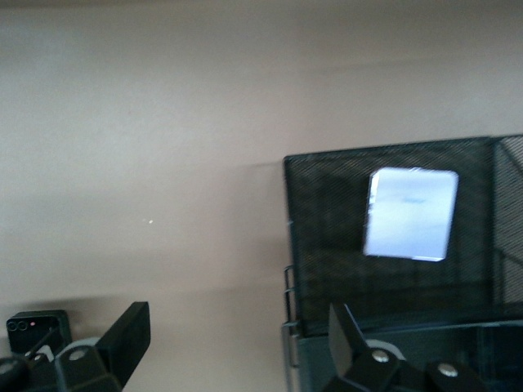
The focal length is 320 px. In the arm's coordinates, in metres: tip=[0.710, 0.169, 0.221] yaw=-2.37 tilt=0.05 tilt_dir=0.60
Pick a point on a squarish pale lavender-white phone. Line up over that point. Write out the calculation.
Squarish pale lavender-white phone: at (409, 214)
Spot straight below the gripper: (262, 226)
Gap right in the picture ≈ 0.142 m
Gap up in the picture ≈ 0.028 m
Picture right, in the arm's axes = (cos(yaw), sin(yaw)) = (cos(-2.37), sin(-2.37)) = (-0.717, -0.697)
Picture up, in the arm's axes = (-sin(yaw), cos(yaw)) = (0.697, -0.717)
Move = gap right · picture right + gap up · picture up = 0.142 · (-0.717, -0.697) + 0.028 · (0.697, -0.717) = (-0.082, -0.119) m
New position = tip + move = (0.710, 0.169) + (-0.082, -0.119) = (0.628, 0.050) m
Length of the move = √((-0.082)² + (-0.119)²) = 0.145 m
Lined up to begin with (within 0.02 m)? 0.145 ≥ 0.02, so no
